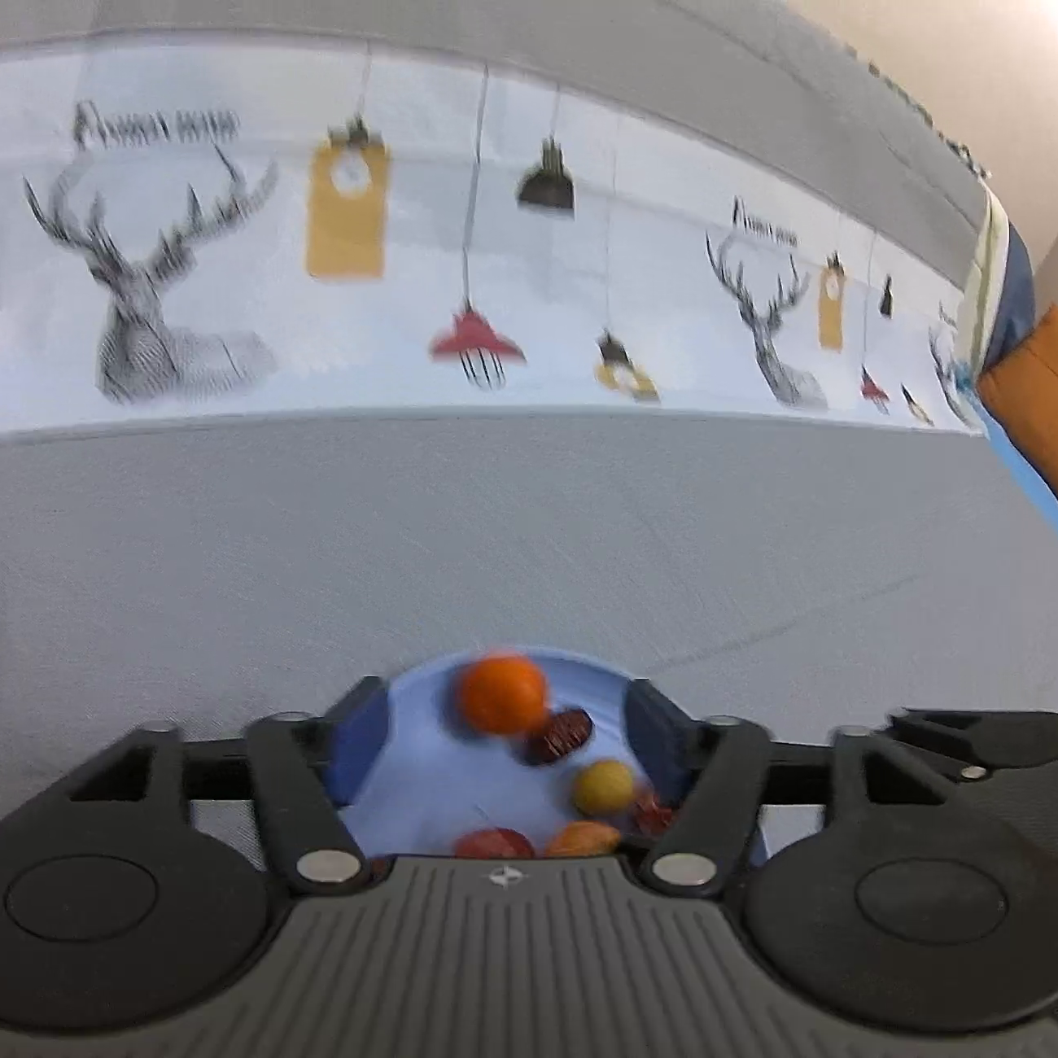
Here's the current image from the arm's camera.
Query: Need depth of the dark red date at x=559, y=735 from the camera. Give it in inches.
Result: About 10.0 in.
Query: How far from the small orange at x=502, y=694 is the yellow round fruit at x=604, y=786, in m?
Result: About 0.059 m.
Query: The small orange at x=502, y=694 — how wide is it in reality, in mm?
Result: About 40 mm.
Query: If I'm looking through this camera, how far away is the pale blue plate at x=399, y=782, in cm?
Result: About 22.7 cm.
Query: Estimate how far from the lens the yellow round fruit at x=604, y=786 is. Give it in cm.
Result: About 23.7 cm.
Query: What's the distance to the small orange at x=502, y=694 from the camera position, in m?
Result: About 0.238 m.
